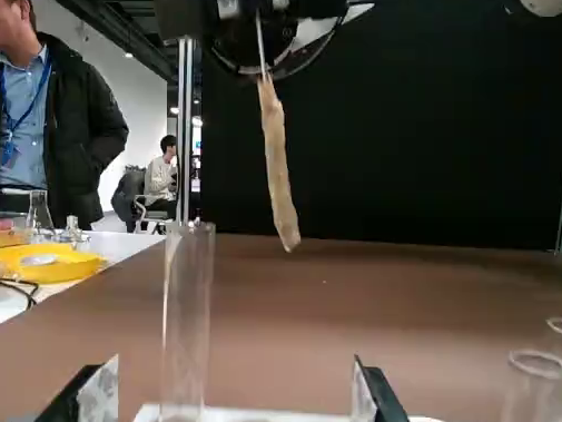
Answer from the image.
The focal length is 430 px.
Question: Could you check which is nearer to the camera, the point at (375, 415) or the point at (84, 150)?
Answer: point at (375, 415)

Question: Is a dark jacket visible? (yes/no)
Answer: yes

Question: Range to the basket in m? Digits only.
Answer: no basket in view

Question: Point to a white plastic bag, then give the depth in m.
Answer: white plastic bag not visible

